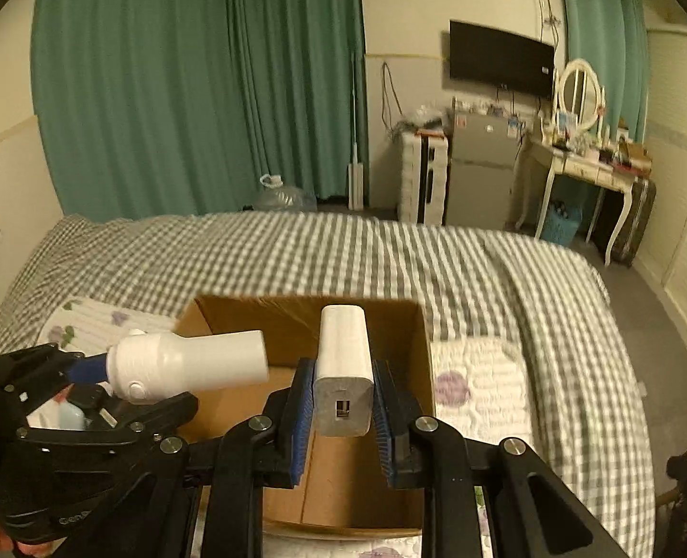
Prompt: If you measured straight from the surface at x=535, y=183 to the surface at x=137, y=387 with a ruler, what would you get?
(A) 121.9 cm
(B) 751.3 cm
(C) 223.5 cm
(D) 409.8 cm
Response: (C)

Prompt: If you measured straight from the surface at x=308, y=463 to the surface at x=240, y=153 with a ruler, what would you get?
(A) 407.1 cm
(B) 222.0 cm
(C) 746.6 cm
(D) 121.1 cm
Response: (B)

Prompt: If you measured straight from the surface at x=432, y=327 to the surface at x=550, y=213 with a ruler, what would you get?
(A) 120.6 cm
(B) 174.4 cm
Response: (B)

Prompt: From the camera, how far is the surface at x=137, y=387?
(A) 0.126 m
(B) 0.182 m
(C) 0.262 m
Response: (A)

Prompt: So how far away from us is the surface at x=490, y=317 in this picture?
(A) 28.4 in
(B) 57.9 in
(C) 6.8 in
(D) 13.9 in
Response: (D)

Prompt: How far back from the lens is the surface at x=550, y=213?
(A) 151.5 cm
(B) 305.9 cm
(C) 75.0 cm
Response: (A)

